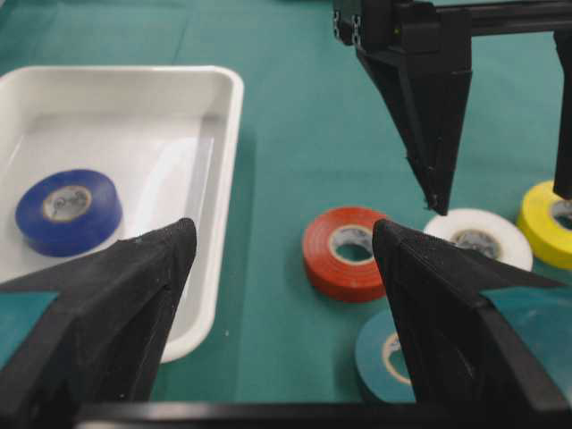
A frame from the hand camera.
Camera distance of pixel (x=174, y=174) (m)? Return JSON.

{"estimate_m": 0.484}

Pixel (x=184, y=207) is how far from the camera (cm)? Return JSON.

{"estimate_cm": 45.8}

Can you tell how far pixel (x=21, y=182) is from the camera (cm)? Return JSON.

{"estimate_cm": 47.9}

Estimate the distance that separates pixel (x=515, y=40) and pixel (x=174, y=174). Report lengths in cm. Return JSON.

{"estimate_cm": 40.0}

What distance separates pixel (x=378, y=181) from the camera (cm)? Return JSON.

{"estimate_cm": 47.4}

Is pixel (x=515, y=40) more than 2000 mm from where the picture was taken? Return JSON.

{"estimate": false}

